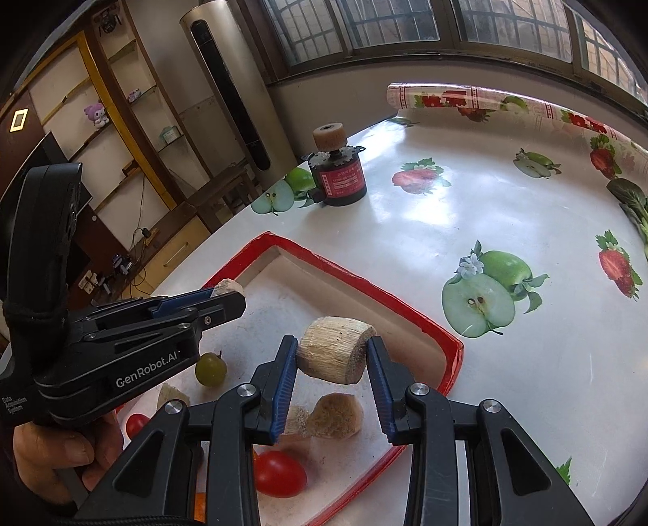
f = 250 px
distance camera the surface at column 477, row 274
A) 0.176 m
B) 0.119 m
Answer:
A)
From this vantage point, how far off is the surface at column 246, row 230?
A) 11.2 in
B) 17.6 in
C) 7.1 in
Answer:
A)
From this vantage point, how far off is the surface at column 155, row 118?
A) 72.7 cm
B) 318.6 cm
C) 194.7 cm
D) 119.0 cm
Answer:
D)
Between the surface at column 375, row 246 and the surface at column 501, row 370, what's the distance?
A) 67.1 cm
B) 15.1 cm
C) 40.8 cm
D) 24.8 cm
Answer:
B)
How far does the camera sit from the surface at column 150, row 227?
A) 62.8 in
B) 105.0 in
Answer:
A)
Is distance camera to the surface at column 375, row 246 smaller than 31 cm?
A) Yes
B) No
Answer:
A)
